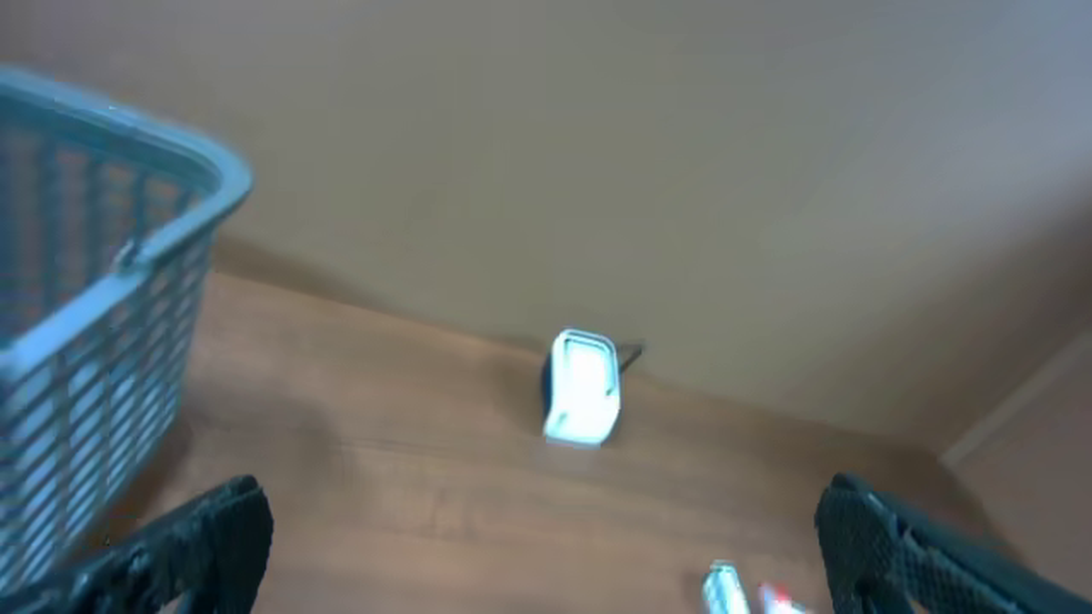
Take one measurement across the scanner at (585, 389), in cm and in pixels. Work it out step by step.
Real span ≈ 15.4 cm
Edge pixels: (573, 446), (598, 335)
Apparent span = √((598 − 573)² + (446 − 335)²) = 114 px
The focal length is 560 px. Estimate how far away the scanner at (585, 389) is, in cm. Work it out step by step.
Distance from the camera = focal length × real span ÷ apparent span = 560 × 15.4 ÷ 114 = 75.6 cm
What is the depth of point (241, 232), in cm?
71.4
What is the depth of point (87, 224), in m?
0.452
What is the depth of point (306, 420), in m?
0.600
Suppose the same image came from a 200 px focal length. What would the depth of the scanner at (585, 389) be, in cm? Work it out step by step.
Distance from the camera = focal length × real span ÷ apparent span = 200 × 15.4 ÷ 114 = 27.0 cm
